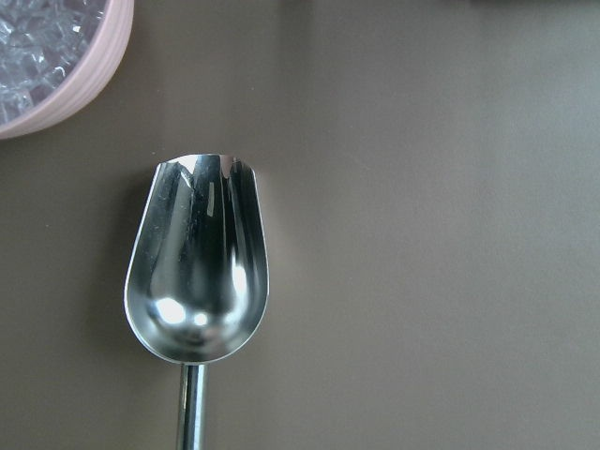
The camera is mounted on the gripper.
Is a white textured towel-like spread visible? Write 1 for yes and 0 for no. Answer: 0
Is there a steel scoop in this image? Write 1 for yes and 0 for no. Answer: 1
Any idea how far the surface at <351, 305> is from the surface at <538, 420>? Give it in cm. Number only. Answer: 16.8
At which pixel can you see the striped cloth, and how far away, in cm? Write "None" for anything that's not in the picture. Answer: None
